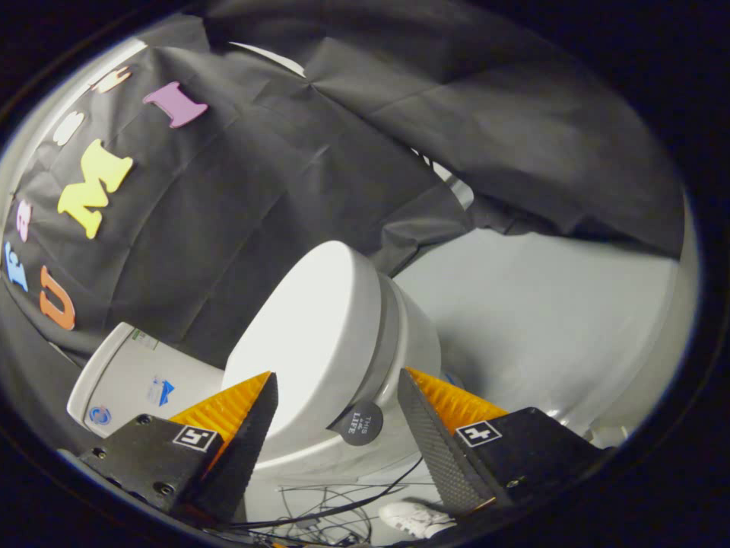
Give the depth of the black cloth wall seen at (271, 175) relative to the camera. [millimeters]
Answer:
Approximately 796 mm
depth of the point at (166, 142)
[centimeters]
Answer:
Approximately 53 cm
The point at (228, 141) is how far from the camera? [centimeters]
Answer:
Approximately 66 cm
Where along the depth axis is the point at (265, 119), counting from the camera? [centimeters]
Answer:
Approximately 66 cm
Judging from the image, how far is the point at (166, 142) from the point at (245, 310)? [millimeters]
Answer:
Approximately 897 mm
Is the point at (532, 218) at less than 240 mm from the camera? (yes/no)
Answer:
No
